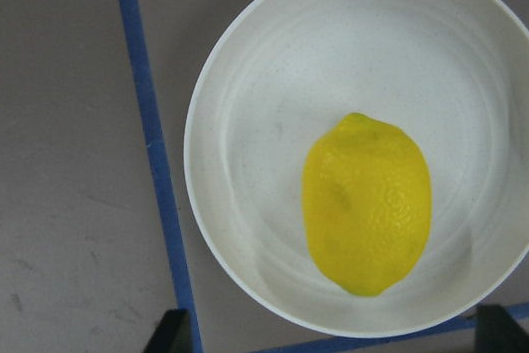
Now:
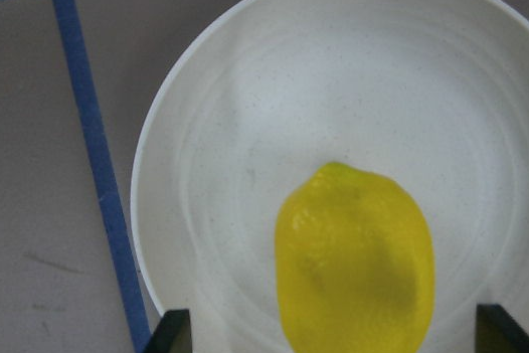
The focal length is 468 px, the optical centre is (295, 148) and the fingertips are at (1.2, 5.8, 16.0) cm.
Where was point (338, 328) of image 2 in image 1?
[359, 239]
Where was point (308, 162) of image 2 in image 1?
[326, 118]
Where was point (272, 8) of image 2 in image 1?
out of view
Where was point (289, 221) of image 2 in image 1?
[320, 157]
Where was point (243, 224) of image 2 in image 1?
[270, 170]
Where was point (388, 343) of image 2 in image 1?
[397, 252]
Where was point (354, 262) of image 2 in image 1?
[374, 187]
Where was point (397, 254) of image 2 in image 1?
[407, 182]
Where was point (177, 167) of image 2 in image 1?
[218, 119]
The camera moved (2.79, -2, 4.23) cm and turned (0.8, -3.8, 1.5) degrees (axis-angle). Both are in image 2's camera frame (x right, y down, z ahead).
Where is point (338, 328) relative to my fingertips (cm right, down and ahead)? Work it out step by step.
Same point in image 1: (359, 239)
Lens distortion: small
Without the rotation = (359, 239) rotated by (-0.8, 3.8, -1.5) degrees = (394, 245)
Parallax in y = 245 - 328 = -83 px
Pixels from centre = 245 - 148 = 97 px
Depth = (focal length · move down - pixels from centre · move ahead) / parallax = (468 · (-2) - 97 · 4.23) / (-83) = (-936 - 410.31) / (-83) = -1346.31 / (-83) = 16.2 cm
Right of the camera = (x - centre x) · depth / focal length = (338 - 295) · 16.2 / 468 = 1.5 cm
Down from the camera = (y - centre y) · depth / focal length = (328 - 148) · 16.2 / 468 = 6.2 cm
From the fingertips = (right, down, depth) - fingertips = (1.5, 6.2, 16.2) - (1.2, 5.8, 16.0) = (0.3, 0.4, 0.2) cm
Would closing now pinch that exact spot? yes
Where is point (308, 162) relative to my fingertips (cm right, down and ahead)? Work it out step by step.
Same point in image 1: (326, 118)
Lens distortion: small
Without the rotation = (326, 118) rotated by (-0.8, 3.8, -1.5) degrees = (357, 123)
Parallax in x = 357 - 308 = 49 px
Pixels from centre = 357 - 295 = 62 px
Depth = (focal length · move right - pixels from centre · move ahead) / parallax = (468 · 2.79 - 62 · 4.23) / 49 = (1305.72 - 262.26) / 49 = 1043.46 / 49 = 21.3 cm
Right of the camera = (x - centre x) · depth / focal length = (308 - 295) · 21.3 / 468 = 0.6 cm
Down from the camera = (y - centre y) · depth / focal length = (162 - 148) · 21.3 / 468 = 0.6 cm
From the fingertips = (right, down, depth) - fingertips = (0.6, 0.6, 21.3) - (1.2, 5.8, 16.0) = (-0.6, -5.2, 5.3) cm
Would closing now pinch that exact spot? no
